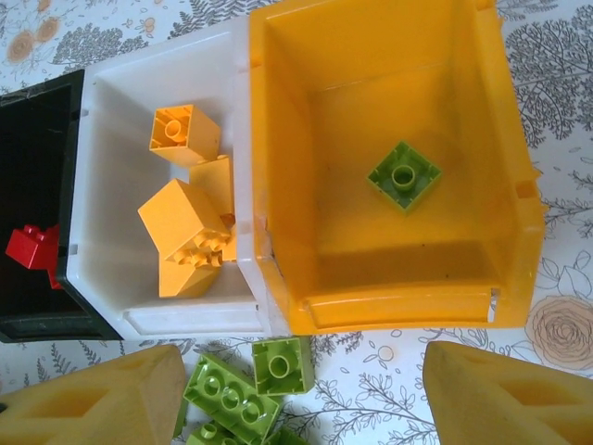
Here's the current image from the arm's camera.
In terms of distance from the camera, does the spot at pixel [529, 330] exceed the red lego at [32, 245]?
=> No
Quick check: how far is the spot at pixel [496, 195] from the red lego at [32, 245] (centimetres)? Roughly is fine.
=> 29 cm
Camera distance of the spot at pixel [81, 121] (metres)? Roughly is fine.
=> 0.23 m
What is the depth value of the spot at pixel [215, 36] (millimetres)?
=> 207 mm
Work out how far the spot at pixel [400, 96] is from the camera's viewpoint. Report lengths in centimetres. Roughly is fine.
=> 24 cm
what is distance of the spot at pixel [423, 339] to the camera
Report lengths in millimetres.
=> 214 mm
